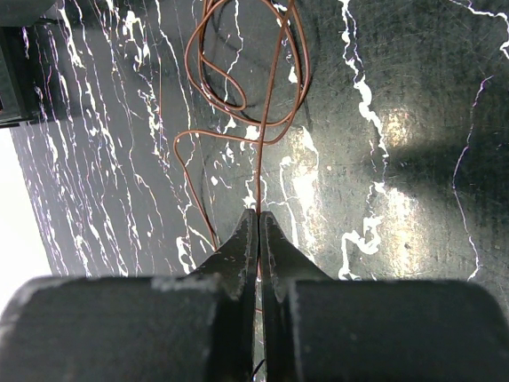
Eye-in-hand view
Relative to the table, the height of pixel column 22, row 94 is 19 mm.
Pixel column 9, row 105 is 39 mm above the table.
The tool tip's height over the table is 53 mm.
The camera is 151 mm above the table.
